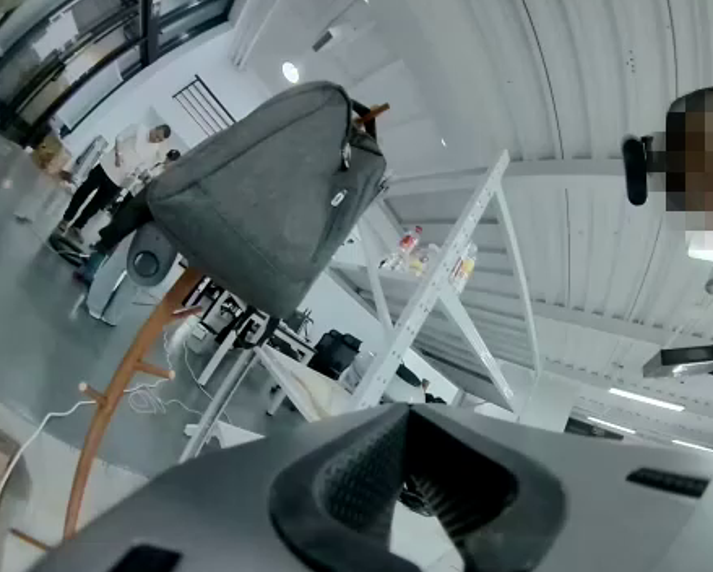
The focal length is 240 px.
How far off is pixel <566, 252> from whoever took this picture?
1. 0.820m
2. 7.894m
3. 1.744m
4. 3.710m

3. 1.744m

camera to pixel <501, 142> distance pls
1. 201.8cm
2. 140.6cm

2. 140.6cm

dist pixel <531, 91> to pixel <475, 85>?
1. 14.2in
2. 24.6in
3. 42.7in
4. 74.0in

1. 14.2in

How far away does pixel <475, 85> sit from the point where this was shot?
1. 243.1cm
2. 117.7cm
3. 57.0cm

2. 117.7cm

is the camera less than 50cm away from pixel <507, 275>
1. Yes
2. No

2. No

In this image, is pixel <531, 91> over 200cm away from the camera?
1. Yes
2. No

2. No

